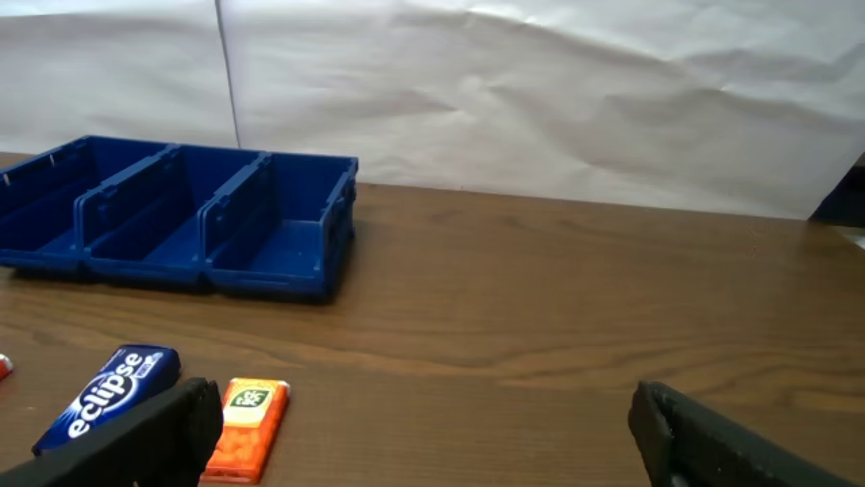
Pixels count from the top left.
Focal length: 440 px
the depth at the blue pack located at [139, 372]?
(1) 0.272 metres (2) 0.543 metres
-> (1)
fingers -> the orange box located at [257, 397]: lateral, vertical, depth?
(1) left 0.108 metres; down 0.134 metres; forward 0.119 metres (2) left 0.108 metres; up 0.134 metres; forward 0.119 metres (3) right 0.108 metres; up 0.134 metres; forward 0.119 metres (4) right 0.108 metres; down 0.134 metres; forward 0.119 metres
-> (1)
Which way should I jog the tool to line it up with the blue pack located at [139, 372], left or right?
(1) left (2) right
-> (1)
